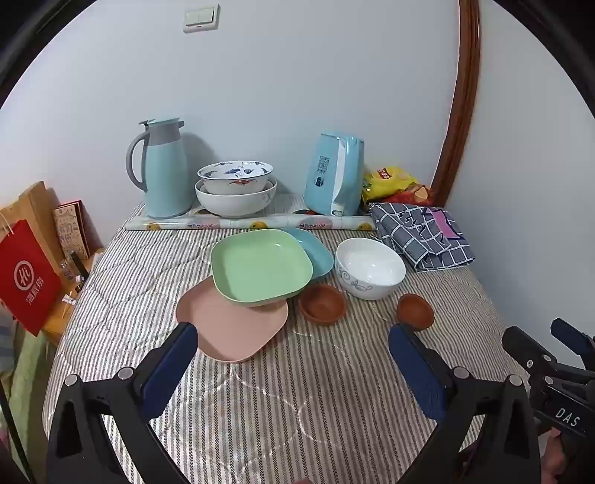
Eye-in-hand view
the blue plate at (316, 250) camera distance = 43.2 centimetres
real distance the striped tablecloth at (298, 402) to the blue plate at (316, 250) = 27.5 centimetres
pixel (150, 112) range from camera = 42.9 centimetres
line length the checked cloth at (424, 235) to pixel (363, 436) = 45.5 centimetres
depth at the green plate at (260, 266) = 35.6 centimetres
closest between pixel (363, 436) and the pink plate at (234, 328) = Pixel (363, 436)
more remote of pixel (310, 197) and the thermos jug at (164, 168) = Pixel (310, 197)
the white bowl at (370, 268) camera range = 40.2 centimetres
